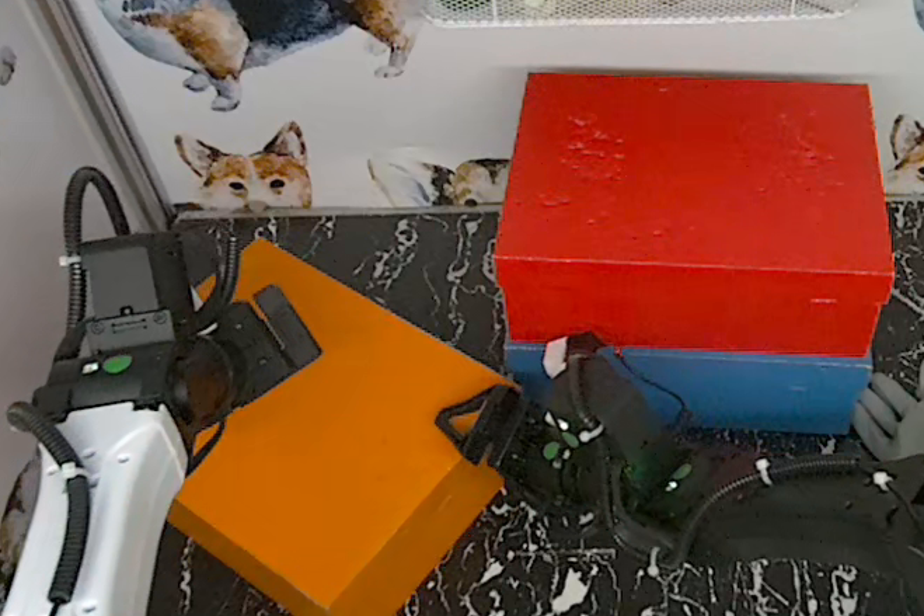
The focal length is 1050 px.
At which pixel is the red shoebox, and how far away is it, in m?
(759, 206), 0.932 m
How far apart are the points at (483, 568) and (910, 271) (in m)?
0.576
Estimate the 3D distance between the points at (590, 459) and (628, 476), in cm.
3.0
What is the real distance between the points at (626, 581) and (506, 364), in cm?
22.4
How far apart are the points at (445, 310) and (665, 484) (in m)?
0.457
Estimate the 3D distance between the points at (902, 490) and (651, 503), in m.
0.211
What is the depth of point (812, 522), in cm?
62.3
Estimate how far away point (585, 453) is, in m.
0.745
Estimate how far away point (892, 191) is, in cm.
126.6
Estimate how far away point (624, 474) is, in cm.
74.6
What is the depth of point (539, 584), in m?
0.942
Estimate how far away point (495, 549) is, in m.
0.962
